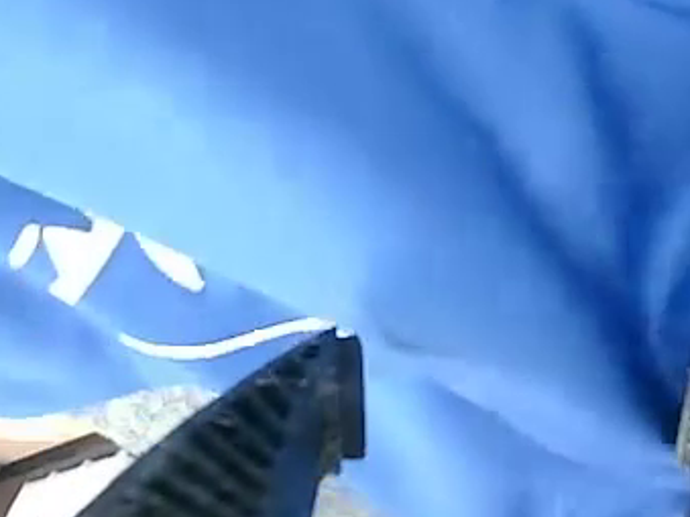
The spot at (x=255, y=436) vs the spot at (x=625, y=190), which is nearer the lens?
The spot at (x=255, y=436).
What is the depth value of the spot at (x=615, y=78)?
12.7 centimeters.
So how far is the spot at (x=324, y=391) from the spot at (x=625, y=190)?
5.3 centimeters.
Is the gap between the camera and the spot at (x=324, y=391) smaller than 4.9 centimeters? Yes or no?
No.
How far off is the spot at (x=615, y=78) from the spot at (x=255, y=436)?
6.9 centimeters.
